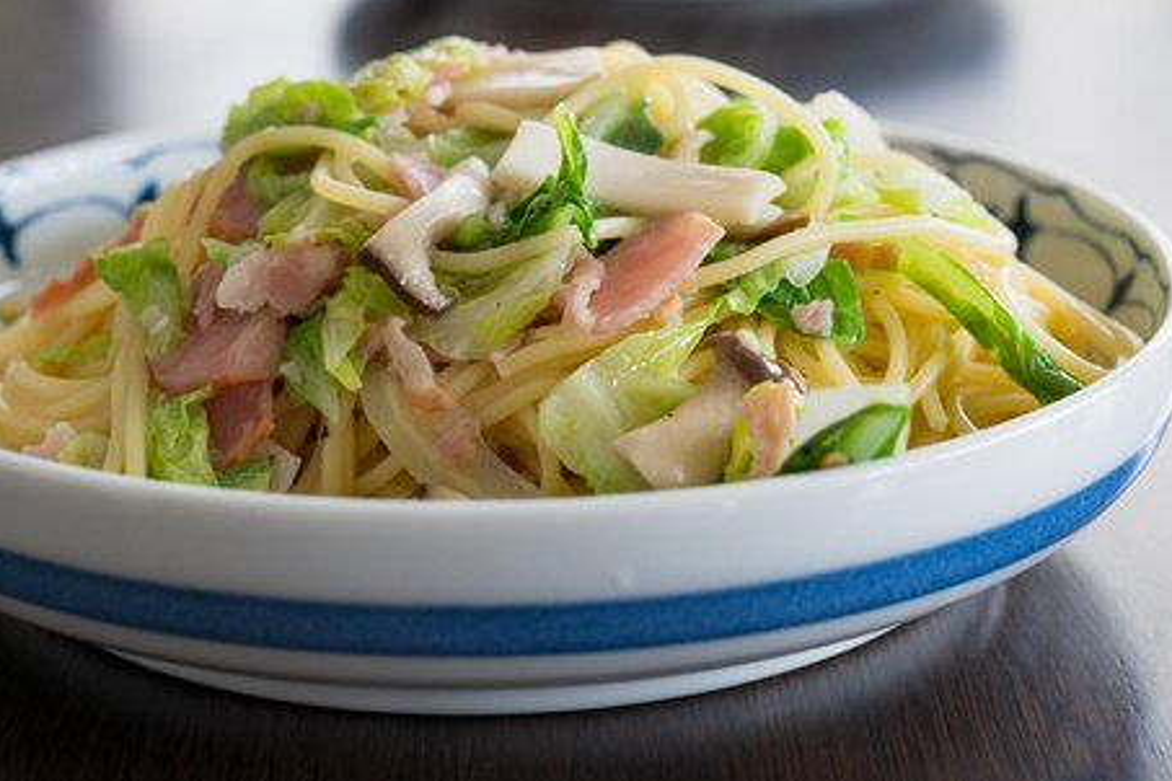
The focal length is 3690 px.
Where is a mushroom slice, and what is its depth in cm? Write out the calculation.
Position in the image: (645, 179)
Edges: (503, 153), (777, 205)
Apparent size = sqrt((777 - 503)^2 + (205 - 153)^2) = 279 px
Actual size ≈ 5.2 cm
Distance from the camera = focal length * actual size / apparent size = 3690 * 5.2 / 279 = 68.8 cm
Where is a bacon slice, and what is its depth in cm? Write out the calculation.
Position in the image: (648, 270)
Edges: (588, 327), (707, 218)
Apparent size = sqrt((707 - 588)^2 + (327 - 218)^2) = 161 px
Actual size ≈ 3.0 cm
Distance from the camera = focal length * actual size / apparent size = 3690 * 3.0 / 161 = 68.8 cm
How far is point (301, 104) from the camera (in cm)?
72.6
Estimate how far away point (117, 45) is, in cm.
107.7
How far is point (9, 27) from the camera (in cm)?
109.4
